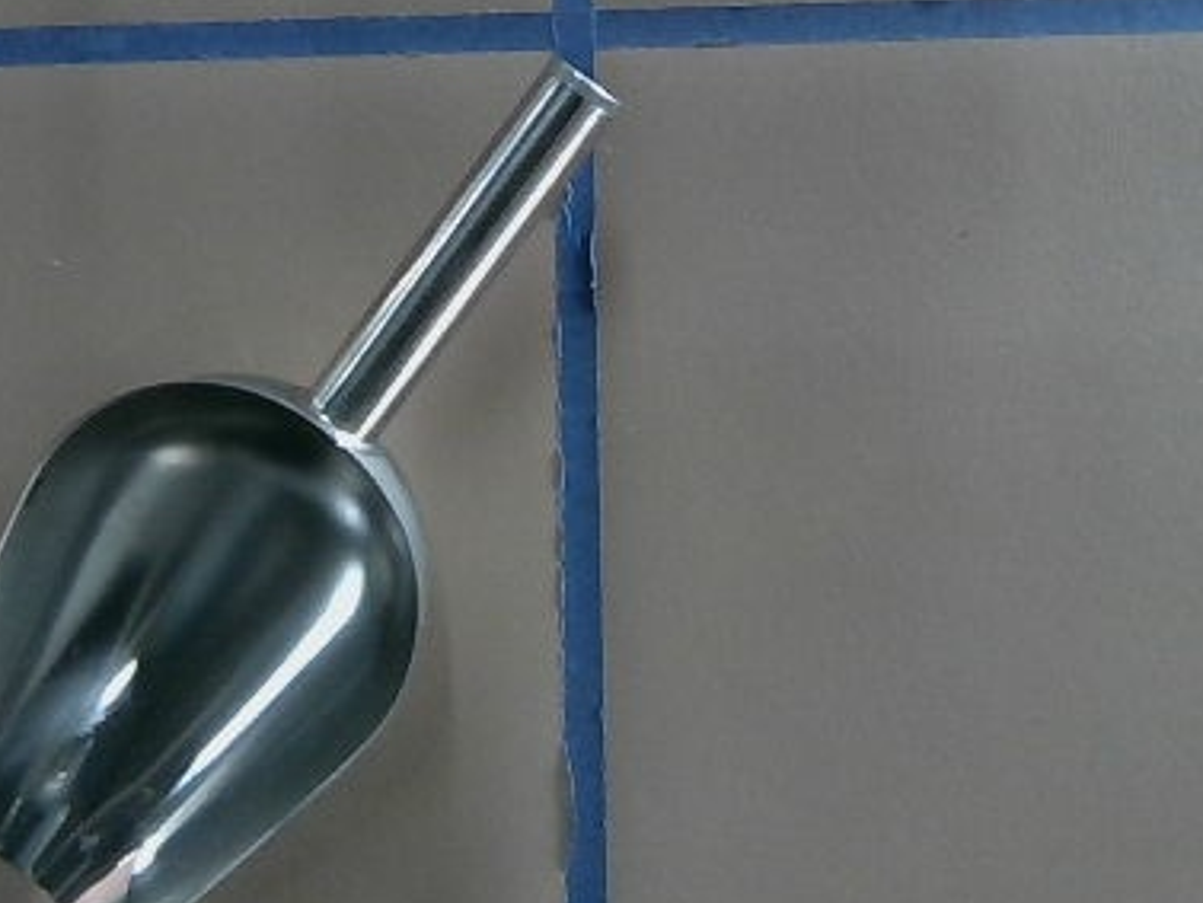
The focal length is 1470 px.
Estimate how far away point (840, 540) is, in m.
0.364
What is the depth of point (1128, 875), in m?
0.356
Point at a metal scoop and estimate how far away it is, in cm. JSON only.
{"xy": [173, 668], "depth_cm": 33.8}
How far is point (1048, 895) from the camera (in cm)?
35.6
